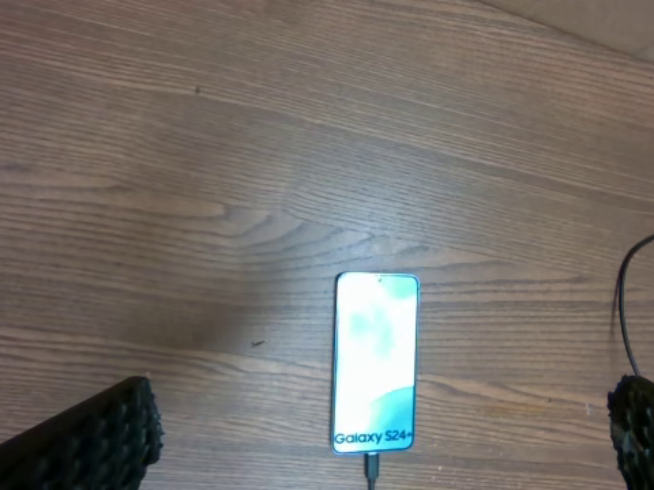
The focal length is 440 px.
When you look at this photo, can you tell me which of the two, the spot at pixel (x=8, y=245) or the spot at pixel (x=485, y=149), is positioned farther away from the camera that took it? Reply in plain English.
The spot at pixel (x=485, y=149) is the farther one.
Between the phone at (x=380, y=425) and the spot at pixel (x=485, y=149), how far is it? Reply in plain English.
My estimate is 27.9 cm.
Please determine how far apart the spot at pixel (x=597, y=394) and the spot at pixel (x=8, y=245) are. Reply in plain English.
Around 54.9 cm, point to point.
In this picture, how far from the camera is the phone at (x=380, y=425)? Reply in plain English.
The depth is 38.6 cm.
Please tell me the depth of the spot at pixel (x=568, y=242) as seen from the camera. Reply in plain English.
43.6 cm from the camera.
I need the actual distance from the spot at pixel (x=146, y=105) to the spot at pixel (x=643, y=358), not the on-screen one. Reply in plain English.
I get 54.9 cm.
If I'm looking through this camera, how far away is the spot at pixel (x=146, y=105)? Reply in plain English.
Approximately 37.5 cm.
